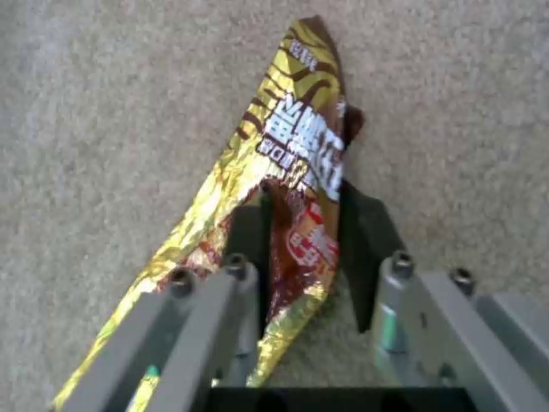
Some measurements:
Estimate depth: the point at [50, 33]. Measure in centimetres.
18.8 centimetres
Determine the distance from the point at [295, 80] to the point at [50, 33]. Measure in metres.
0.183 metres
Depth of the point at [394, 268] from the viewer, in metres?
0.081 metres
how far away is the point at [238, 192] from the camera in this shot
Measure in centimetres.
12.1 centimetres
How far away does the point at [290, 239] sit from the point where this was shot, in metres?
0.113 metres
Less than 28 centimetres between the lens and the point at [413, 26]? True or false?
True
